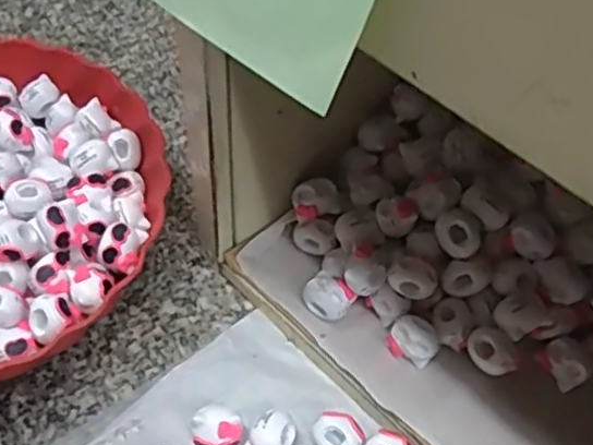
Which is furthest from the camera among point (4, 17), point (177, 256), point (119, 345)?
point (4, 17)

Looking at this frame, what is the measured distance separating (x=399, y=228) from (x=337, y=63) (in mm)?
194

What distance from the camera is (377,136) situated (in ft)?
1.32

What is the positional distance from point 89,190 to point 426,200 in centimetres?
18.9

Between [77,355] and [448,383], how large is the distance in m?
0.20

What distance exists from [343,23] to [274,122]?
0.541ft

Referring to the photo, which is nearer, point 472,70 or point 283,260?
point 472,70

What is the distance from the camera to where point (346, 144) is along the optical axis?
412mm

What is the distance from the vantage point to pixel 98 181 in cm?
41.2

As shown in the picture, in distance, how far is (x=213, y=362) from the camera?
37.3cm

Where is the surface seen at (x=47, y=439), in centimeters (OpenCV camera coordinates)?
(-13.0, 11.3, 35.6)

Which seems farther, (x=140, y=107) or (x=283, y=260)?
(x=140, y=107)

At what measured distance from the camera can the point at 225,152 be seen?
1.104 ft

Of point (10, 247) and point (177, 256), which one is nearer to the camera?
point (10, 247)

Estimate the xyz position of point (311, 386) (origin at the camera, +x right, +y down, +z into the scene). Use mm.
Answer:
(8, 88, 374)

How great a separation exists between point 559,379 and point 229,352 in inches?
6.76

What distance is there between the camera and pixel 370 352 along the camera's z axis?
36.9 centimetres

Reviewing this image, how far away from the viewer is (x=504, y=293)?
1.205 feet

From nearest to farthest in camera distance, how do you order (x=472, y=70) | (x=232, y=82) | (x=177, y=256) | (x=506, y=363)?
(x=472, y=70) < (x=232, y=82) < (x=506, y=363) < (x=177, y=256)

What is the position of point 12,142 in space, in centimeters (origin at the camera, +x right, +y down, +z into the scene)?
(-17.6, -4.9, 43.7)

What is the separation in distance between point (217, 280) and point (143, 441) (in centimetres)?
10.6

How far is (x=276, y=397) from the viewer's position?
0.37 m

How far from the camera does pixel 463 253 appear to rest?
1.194 feet
